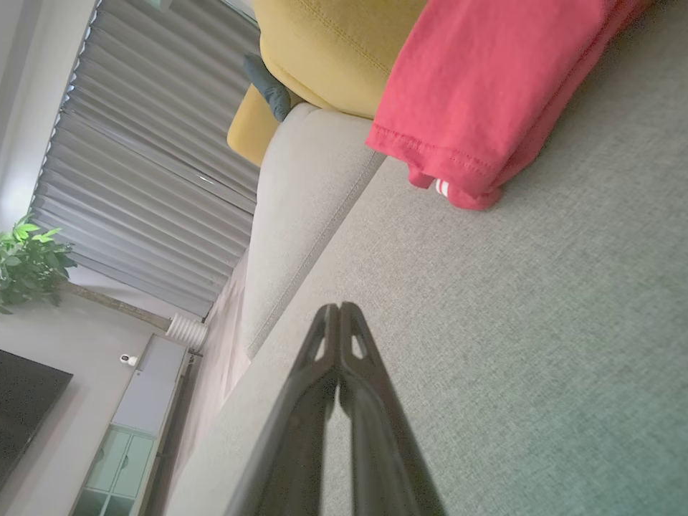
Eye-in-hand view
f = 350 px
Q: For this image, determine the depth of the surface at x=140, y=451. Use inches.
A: It's roughly 84.6 in from the lens.
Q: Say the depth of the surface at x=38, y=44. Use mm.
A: Roughly 2989 mm.
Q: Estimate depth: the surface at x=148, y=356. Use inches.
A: About 113.8 in.
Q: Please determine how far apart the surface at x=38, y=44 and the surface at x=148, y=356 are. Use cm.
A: About 285.3 cm apart.
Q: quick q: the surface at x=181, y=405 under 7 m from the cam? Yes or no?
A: Yes.
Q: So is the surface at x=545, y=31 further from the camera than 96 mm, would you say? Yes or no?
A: Yes.
